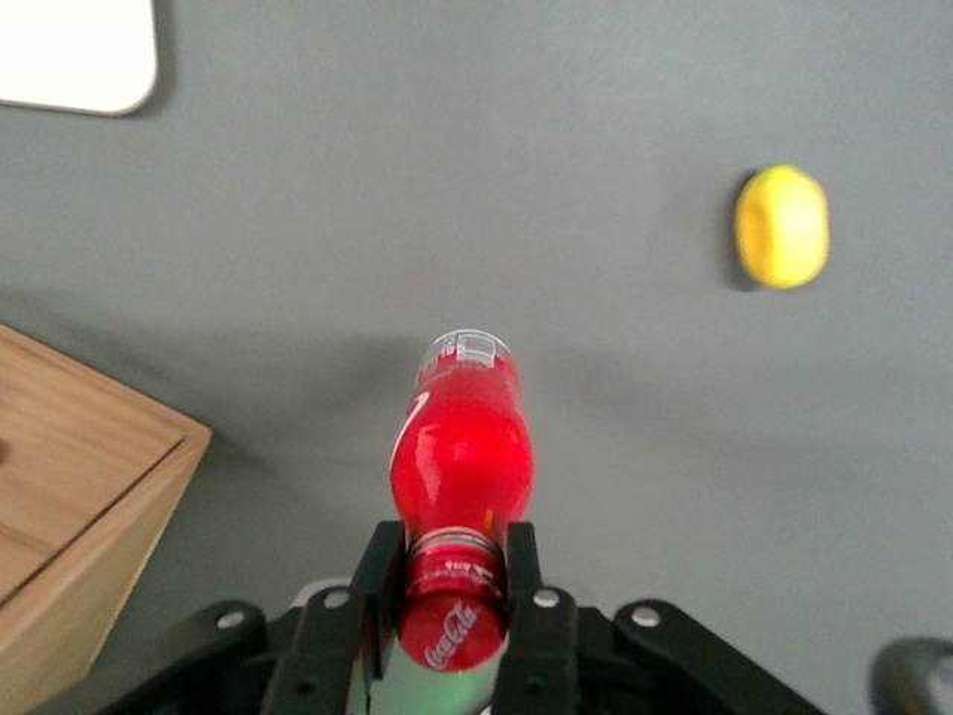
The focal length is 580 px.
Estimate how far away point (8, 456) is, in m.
0.320
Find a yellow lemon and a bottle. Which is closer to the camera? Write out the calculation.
Yellow lemon: pixel (782, 234), depth ≈ 38.3 cm
Bottle: pixel (462, 461), depth ≈ 17.1 cm
Comparison: 17.1 < 38.3
Answer: bottle
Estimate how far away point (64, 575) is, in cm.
28.2
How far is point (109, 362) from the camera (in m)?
0.428
